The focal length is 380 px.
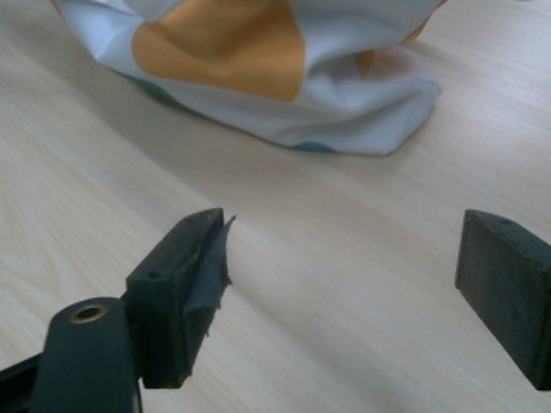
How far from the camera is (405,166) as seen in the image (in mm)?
209

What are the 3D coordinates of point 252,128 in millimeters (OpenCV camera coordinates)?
(-13, -46, 224)

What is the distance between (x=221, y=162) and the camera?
0.745 feet

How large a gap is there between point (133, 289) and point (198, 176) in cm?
15.7

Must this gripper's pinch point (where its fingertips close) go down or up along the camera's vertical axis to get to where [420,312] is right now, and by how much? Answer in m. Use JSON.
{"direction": "down", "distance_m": 0.039}

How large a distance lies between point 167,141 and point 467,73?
21.6 centimetres

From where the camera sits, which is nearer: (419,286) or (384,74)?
(419,286)

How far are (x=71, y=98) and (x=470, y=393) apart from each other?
0.308 metres

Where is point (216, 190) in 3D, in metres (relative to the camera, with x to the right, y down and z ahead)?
(-0.033, -0.009, 0.214)

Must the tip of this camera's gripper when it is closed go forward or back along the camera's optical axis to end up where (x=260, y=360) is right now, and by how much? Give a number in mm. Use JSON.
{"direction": "forward", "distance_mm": 40}

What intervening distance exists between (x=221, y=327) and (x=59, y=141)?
0.178 m

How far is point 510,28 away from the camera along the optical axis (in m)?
0.294

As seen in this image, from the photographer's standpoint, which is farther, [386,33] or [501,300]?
[386,33]

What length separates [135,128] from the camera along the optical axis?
0.256 m

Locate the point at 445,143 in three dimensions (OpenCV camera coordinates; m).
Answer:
(0.102, -0.038, 0.218)

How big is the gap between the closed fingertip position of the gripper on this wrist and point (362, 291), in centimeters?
6.5

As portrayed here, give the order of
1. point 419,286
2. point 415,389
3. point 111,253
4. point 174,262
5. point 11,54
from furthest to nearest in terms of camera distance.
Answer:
point 11,54 > point 111,253 > point 419,286 > point 415,389 > point 174,262

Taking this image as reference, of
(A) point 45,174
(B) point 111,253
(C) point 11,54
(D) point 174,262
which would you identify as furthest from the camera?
(C) point 11,54

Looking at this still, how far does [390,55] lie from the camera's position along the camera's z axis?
0.205 m

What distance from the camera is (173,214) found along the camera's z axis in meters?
0.206

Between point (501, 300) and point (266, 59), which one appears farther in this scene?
point (266, 59)

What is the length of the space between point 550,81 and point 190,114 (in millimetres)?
252

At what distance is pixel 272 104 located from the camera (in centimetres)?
20.0

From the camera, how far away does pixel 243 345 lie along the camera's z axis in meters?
0.156

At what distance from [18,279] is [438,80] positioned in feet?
0.920

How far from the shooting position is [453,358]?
0.142m

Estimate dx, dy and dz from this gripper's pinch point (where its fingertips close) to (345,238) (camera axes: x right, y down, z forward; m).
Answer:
(0.016, 0.009, 0.072)
